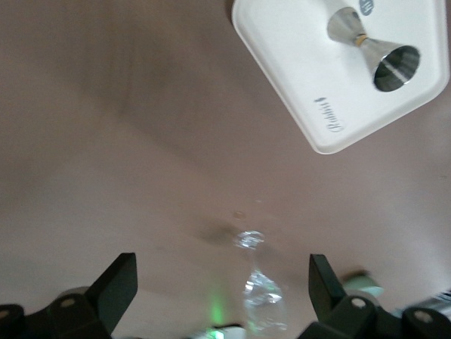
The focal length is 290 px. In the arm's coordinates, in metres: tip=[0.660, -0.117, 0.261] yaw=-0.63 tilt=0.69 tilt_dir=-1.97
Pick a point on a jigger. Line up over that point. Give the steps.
Jigger: at (392, 62)
Spot straight below the gripper: (188, 65)
Gap right in the image ≈ 0.192 m
Gap up in the image ≈ 0.032 m
Image right, in the arm's axes = (cos(yaw), sin(yaw)) = (cos(-0.63), sin(-0.63)) = (0.808, -0.589)
Image up, in the arm's axes = (-sin(yaw), cos(yaw)) = (0.589, 0.808)
Move = gap right * image right + gap up * image up = 0.192 * (0.808, -0.589) + 0.032 * (0.589, 0.808) = (0.174, -0.087) m
New position = tip + move = (0.660, -0.117) + (0.174, -0.087) = (0.834, -0.204) m
Length of the move = sqrt(0.174^2 + (-0.087)^2) = 0.195 m
Lined up already (within 0.02 m)? 0.195 >= 0.02, so no
